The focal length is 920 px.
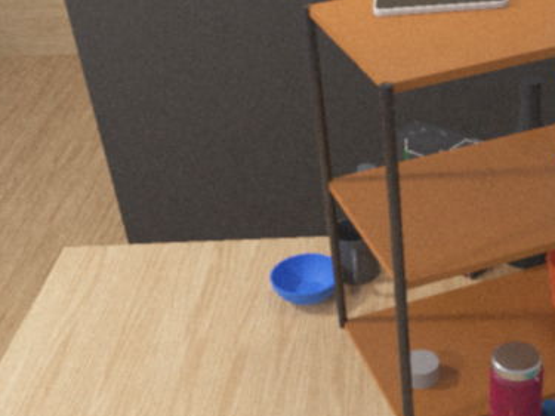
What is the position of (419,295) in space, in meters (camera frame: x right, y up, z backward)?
(0.218, -0.134, -1.405)

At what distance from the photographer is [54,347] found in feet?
4.64

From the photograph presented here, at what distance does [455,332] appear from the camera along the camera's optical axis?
1.30 m

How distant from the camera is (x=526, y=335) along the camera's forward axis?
1.27m

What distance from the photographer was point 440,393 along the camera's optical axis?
119.8cm

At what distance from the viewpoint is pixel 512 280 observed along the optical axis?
4.554 ft

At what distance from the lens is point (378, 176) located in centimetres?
122.9

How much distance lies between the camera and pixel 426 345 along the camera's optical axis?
1.28 metres

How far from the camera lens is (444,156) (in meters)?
1.25

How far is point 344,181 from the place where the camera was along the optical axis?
1.23 m
